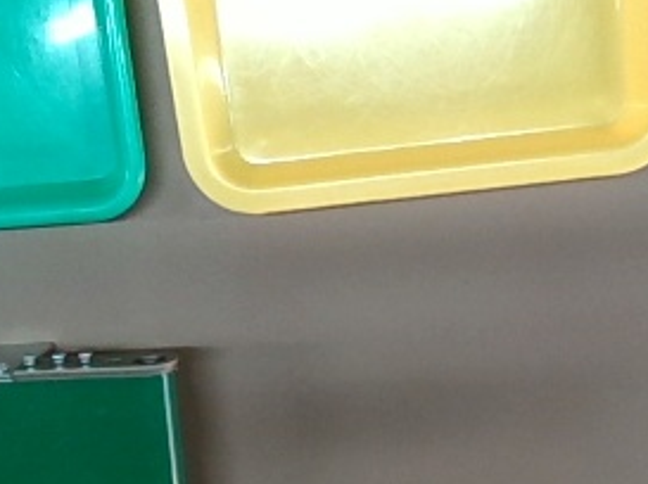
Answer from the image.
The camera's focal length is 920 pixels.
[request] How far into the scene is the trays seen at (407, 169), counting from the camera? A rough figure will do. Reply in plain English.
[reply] From the viewpoint of this photo, the trays seen at (407, 169) are 49 centimetres away.
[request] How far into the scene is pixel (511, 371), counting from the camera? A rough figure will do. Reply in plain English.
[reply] From the viewpoint of this photo, pixel (511, 371) is 53 centimetres away.
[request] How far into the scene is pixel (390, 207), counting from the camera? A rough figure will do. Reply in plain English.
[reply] From the viewpoint of this photo, pixel (390, 207) is 52 centimetres away.
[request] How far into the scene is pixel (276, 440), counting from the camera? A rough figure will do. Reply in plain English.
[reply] From the viewpoint of this photo, pixel (276, 440) is 54 centimetres away.
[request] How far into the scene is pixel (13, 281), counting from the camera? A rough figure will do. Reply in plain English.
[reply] From the viewpoint of this photo, pixel (13, 281) is 54 centimetres away.
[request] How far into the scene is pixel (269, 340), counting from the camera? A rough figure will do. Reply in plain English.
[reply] From the viewpoint of this photo, pixel (269, 340) is 53 centimetres away.
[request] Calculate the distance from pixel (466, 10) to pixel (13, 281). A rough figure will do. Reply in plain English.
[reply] Pixel (466, 10) and pixel (13, 281) are 30 centimetres apart.
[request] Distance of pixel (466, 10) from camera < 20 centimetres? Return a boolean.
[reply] False
